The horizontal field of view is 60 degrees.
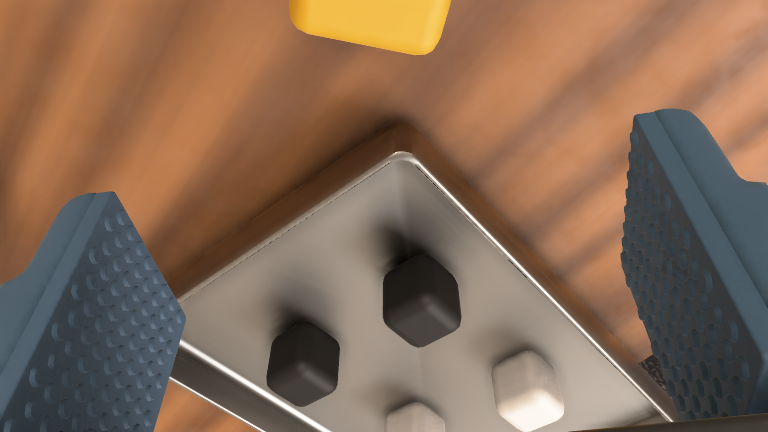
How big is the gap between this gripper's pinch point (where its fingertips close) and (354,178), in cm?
17.2

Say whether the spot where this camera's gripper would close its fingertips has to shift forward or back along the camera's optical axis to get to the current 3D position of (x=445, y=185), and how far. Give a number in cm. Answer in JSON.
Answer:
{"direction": "forward", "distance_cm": 17.4}

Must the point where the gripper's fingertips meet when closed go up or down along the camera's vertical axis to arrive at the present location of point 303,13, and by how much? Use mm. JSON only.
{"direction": "up", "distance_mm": 71}

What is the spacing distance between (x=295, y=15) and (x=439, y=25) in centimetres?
5.0

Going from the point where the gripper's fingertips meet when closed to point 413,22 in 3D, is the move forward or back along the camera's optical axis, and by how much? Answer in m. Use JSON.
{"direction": "forward", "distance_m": 0.094}

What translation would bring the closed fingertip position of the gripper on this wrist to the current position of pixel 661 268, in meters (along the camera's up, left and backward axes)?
(-0.006, -0.047, 0.022)

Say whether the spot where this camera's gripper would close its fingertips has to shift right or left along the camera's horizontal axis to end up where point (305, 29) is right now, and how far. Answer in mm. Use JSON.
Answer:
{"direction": "left", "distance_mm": 27}

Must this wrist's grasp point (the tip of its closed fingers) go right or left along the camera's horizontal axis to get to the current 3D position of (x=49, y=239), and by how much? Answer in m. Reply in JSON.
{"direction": "left", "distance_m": 0.058}

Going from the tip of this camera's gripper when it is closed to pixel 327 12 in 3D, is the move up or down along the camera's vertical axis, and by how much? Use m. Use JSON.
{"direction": "up", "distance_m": 0.072}

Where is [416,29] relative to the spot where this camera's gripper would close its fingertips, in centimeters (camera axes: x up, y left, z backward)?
(6.7, -1.2, -9.6)

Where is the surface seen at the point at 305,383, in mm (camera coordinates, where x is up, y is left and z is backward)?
(-97, 45, -381)

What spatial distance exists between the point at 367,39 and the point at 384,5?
1.4cm

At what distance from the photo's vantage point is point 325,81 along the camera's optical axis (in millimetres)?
302

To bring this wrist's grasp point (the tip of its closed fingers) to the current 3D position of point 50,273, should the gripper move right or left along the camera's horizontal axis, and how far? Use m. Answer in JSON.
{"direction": "left", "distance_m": 0.054}

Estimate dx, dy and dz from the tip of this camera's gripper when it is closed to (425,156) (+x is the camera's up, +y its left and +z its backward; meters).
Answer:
(0.030, -0.020, -0.172)

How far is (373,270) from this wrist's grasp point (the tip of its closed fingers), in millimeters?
247

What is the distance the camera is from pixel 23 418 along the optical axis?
0.09m

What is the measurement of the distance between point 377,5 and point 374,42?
0.01 metres

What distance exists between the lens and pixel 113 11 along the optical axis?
281mm

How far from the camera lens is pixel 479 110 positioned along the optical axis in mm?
312
